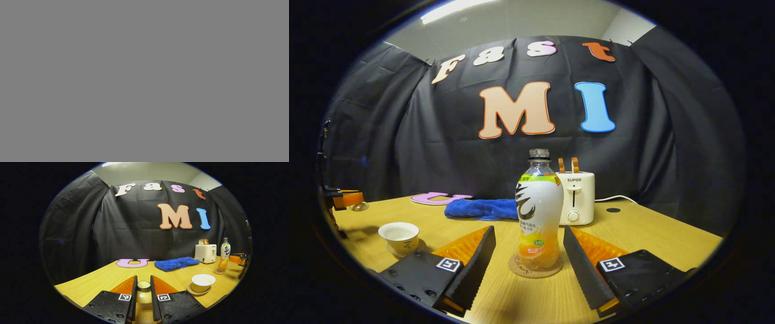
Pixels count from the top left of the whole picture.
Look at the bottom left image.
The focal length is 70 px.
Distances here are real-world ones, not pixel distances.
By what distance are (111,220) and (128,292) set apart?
905 millimetres

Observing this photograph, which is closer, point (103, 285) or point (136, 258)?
point (103, 285)

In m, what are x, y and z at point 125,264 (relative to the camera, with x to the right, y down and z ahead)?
(-0.159, 0.195, 0.570)

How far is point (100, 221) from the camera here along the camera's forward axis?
0.725 meters

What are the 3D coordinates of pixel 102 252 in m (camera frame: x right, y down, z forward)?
(-0.483, 0.107, 0.719)

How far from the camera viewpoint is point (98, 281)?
233 millimetres

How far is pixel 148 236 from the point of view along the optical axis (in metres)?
0.764

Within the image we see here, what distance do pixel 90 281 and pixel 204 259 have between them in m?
0.774

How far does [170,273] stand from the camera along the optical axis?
37.9 centimetres

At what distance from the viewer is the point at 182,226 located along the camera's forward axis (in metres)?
0.676

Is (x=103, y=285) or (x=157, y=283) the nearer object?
(x=157, y=283)

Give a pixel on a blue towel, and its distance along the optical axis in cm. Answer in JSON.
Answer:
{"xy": [176, 263], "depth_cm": 43.5}

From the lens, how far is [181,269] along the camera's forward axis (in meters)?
0.421

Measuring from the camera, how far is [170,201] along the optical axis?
673 mm

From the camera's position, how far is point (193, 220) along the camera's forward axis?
2.145 feet

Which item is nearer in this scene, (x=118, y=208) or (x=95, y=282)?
(x=95, y=282)

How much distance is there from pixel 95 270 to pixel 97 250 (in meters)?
0.288

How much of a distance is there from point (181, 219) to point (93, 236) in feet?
3.343
